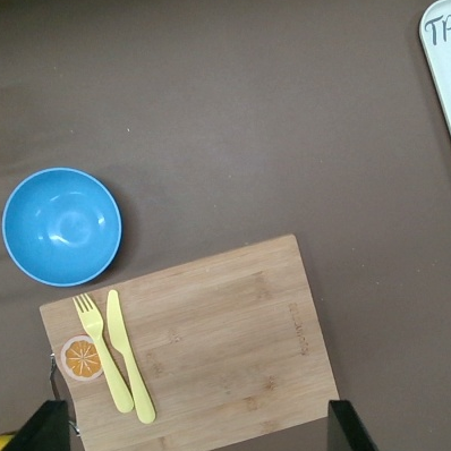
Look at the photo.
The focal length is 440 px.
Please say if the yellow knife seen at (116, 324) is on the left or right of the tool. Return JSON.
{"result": "left"}

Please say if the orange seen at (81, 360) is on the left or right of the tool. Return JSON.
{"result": "left"}

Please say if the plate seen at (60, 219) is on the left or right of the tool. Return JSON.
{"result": "left"}

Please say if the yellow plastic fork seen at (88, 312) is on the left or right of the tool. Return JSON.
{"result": "left"}

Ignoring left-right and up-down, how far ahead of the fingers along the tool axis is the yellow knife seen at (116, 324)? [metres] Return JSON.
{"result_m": 0.372}

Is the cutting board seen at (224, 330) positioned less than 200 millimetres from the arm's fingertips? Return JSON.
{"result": false}

